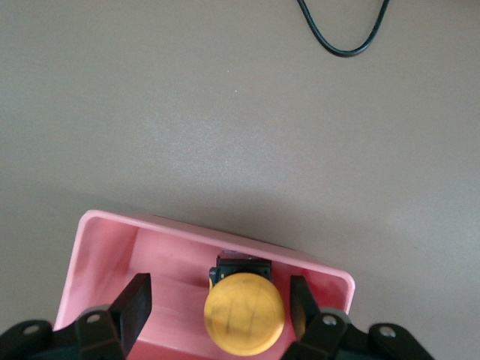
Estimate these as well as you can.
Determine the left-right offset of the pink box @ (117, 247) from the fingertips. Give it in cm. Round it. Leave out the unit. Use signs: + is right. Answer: -7
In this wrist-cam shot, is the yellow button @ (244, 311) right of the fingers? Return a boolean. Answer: true
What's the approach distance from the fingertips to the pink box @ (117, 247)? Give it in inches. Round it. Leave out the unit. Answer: 1
